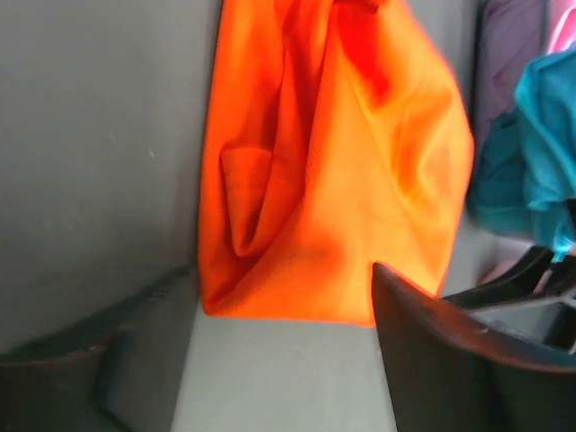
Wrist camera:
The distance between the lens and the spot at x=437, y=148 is 21.0 centimeters.
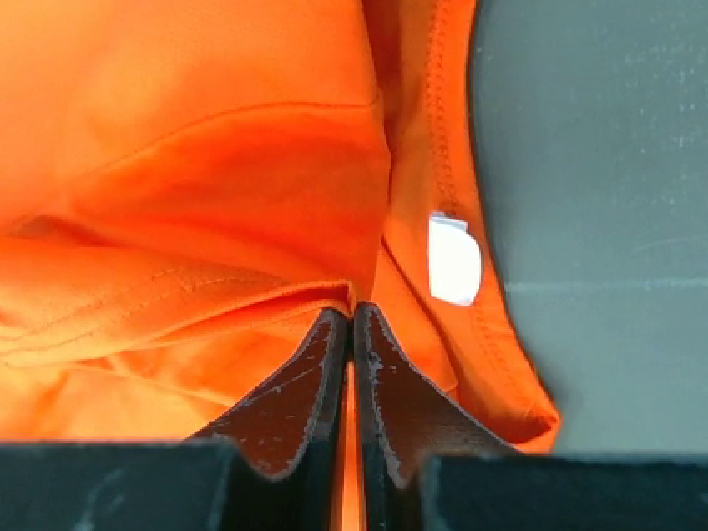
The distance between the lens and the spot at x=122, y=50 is 20.2 centimeters.
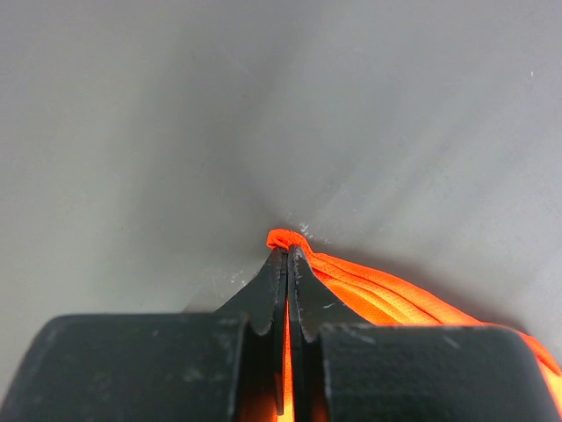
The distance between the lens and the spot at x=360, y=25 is 12.8 centimeters.
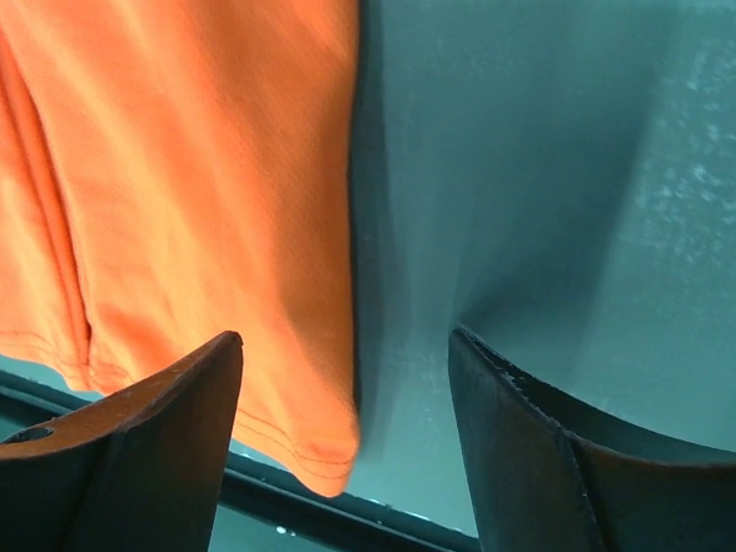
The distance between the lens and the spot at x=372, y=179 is 13.7 centimeters.
